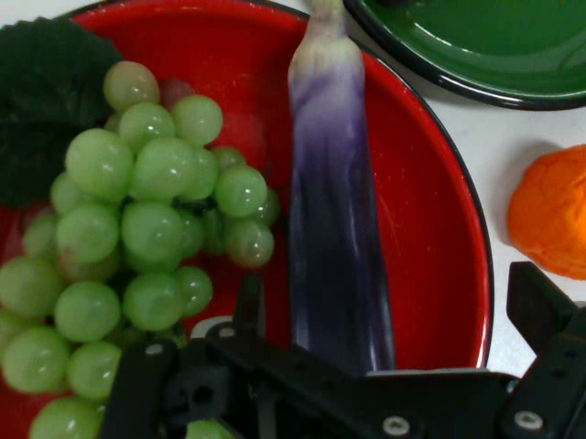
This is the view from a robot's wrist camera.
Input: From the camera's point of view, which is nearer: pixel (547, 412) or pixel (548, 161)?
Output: pixel (547, 412)
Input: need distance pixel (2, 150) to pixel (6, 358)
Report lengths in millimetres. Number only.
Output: 86
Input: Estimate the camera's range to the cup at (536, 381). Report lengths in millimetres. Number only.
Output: not in view
